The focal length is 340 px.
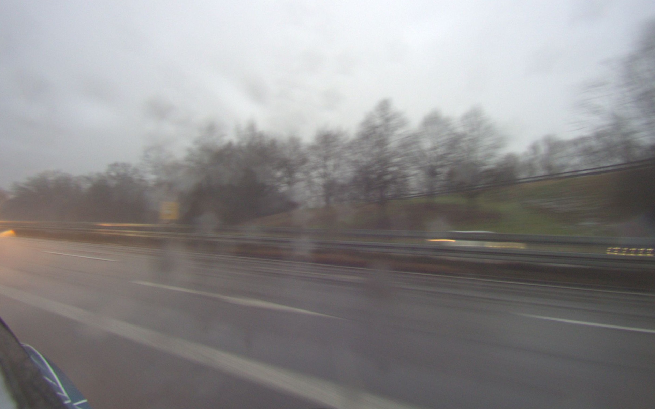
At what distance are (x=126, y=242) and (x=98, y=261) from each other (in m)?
8.02

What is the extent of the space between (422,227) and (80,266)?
32012mm

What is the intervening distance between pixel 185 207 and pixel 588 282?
4681cm

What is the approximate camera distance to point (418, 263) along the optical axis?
1115 centimetres

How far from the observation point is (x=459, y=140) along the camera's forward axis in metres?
35.5

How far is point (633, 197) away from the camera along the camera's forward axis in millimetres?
24440

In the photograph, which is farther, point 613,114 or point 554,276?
point 613,114

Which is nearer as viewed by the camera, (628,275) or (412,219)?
(628,275)

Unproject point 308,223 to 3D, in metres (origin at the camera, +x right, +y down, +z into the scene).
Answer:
(-1.82, 2.64, 45.39)

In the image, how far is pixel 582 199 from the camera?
110 ft

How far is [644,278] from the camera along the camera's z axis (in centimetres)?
804

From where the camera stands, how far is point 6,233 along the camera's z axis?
31.9 meters

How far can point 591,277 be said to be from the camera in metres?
8.52

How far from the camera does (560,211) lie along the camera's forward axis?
3446 cm

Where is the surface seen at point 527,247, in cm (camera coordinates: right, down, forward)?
(556, 116, 922)

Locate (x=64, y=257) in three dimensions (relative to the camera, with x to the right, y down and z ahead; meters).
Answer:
(-9.95, 2.04, 13.14)

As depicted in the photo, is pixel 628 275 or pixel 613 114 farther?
pixel 613 114

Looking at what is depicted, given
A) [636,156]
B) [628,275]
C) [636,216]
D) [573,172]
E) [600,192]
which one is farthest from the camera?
[573,172]

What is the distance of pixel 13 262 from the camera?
11.1 m

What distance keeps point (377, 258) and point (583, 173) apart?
4024 cm

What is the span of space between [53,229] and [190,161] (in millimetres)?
24583

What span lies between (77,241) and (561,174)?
50303 millimetres

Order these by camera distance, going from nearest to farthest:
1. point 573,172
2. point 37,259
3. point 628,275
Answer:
point 628,275 < point 37,259 < point 573,172
